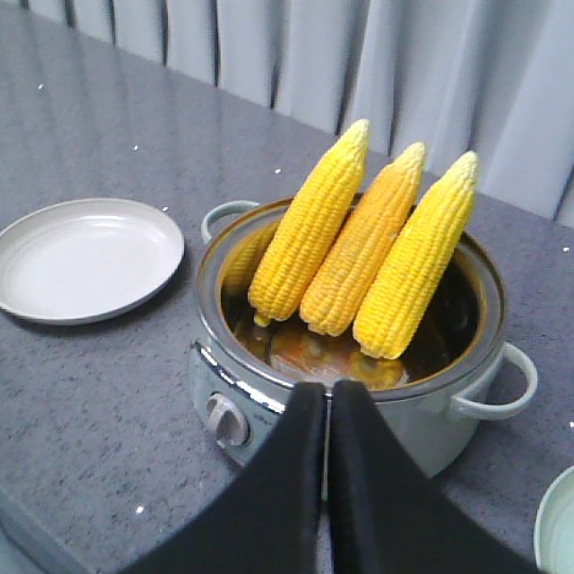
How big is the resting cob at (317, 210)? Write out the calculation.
Actual size ≈ 19.5 cm
Opposite edges: (257, 322), (366, 120)
Apparent size = √((366 − 257)² + (322 − 120)²) = 230 px
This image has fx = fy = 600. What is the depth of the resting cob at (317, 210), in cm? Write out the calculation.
Depth = focal length × actual size ÷ apparent size = 600 × 19.5 ÷ 230 = 50.9 cm
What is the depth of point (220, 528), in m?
0.07
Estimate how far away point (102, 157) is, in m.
0.83
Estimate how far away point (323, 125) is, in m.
0.93
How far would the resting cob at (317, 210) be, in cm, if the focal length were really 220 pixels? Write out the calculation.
Depth = focal length × actual size ÷ apparent size = 220 × 19.5 ÷ 230 = 18.7 cm
